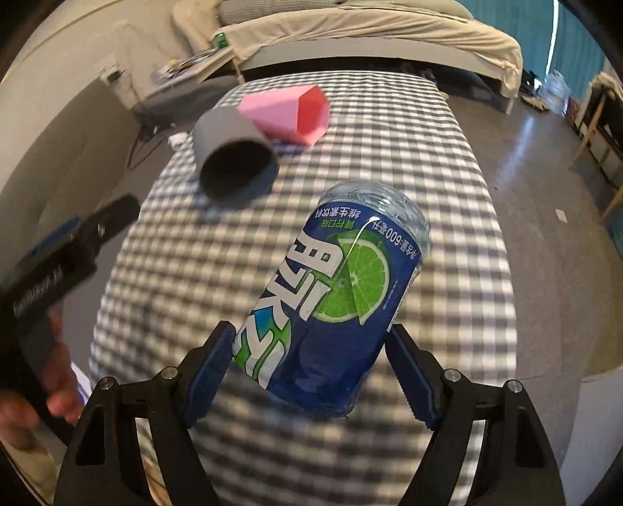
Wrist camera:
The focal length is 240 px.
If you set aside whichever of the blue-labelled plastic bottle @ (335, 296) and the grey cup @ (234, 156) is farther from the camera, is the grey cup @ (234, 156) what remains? no
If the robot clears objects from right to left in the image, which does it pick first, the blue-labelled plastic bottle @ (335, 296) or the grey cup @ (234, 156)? the blue-labelled plastic bottle
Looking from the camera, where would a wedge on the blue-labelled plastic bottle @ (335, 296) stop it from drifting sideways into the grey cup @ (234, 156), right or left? left
